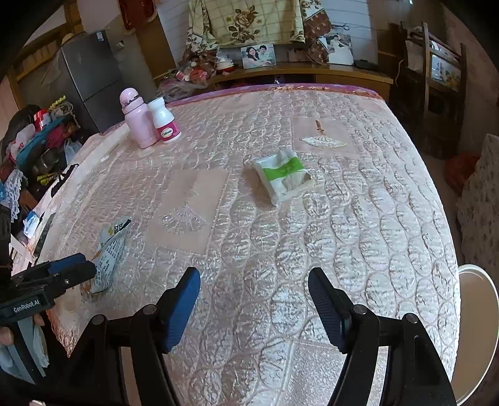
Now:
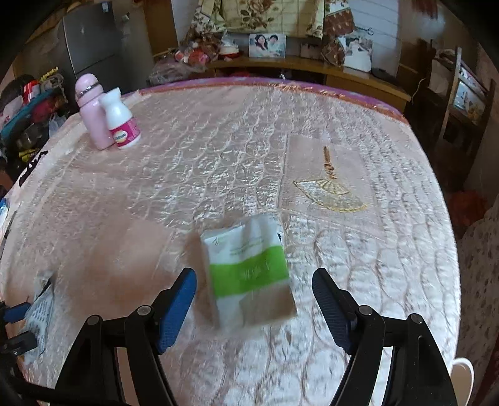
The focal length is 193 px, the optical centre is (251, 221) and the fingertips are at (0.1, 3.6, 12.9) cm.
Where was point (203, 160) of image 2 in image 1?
[239, 137]
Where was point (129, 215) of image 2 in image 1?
[194, 171]
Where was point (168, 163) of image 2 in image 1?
[214, 142]
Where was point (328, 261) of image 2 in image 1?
[327, 168]
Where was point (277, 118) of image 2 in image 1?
[281, 109]
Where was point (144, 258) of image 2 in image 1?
[213, 188]
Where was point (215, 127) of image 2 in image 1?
[240, 120]
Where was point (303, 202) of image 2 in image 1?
[307, 146]
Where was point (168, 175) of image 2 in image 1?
[217, 147]
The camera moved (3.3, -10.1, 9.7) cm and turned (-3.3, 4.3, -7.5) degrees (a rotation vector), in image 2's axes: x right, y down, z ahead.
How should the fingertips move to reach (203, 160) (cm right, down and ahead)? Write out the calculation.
Match in image 1: (239, 137)
Lens distortion: too large to triangulate
Depth by eye: about 21.8 cm
Right of the camera: about -5.7 cm
Down from the camera: about -7.3 cm
From the fingertips = (right, down, depth) - fingertips = (-5.7, -7.3, 21.8) - (0.1, 3.6, 12.9) = (-5.8, -10.9, 8.9) cm
Would the fingertips close on that exact spot? no
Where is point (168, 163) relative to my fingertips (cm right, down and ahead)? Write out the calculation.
Match in image 1: (214, 142)
Lens distortion: too large to triangulate
Depth by eye: about 22.1 cm
Right of the camera: about -10.5 cm
Down from the camera: about -7.4 cm
From the fingertips = (right, down, depth) - fingertips = (-10.5, -7.4, 22.1) - (0.1, 3.6, 12.9) = (-10.6, -11.0, 9.2) cm
Would the fingertips close on that exact spot? no
